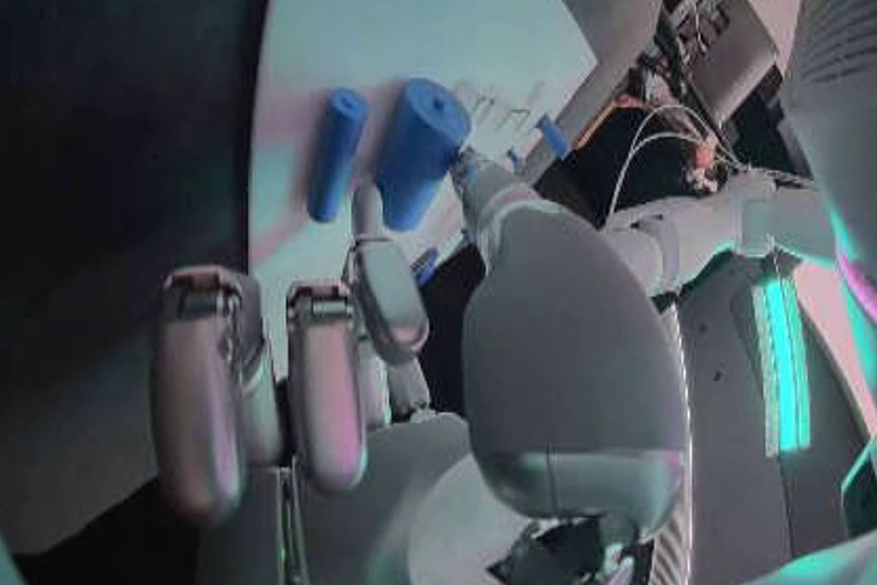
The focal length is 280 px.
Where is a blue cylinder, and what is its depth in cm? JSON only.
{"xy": [343, 123], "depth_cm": 8.9}
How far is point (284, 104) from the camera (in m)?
0.082
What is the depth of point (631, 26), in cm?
30.4
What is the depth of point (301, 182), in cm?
11.4
